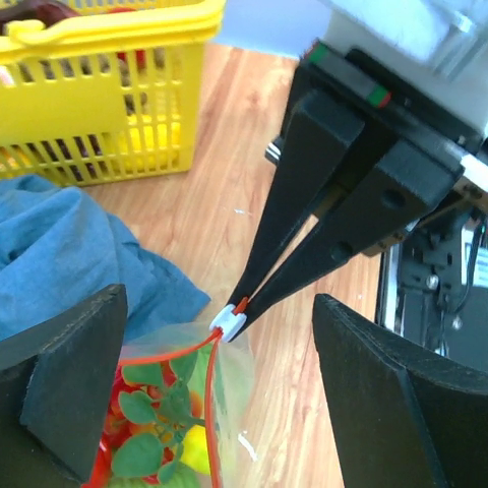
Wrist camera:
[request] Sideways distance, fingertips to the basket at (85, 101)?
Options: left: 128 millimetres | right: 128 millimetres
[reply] left: 128 millimetres
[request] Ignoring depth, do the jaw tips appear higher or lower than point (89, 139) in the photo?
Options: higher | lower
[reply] lower
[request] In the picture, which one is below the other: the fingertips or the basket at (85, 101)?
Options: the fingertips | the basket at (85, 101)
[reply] the fingertips
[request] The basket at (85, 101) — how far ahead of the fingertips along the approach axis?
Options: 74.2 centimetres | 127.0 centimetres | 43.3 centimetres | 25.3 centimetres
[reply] 25.3 centimetres
